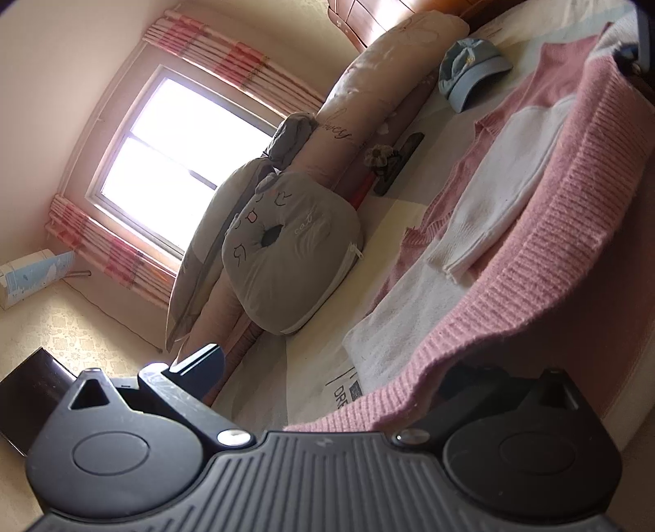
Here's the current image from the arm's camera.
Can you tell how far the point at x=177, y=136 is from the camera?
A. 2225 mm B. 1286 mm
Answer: A
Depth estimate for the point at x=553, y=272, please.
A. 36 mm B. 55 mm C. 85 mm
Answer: C
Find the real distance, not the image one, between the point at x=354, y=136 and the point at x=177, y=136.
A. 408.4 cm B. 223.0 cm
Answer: B
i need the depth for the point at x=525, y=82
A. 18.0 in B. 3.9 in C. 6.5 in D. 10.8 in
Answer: D
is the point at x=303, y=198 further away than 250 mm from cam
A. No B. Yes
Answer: B
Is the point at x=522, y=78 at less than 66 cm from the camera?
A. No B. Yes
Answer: B
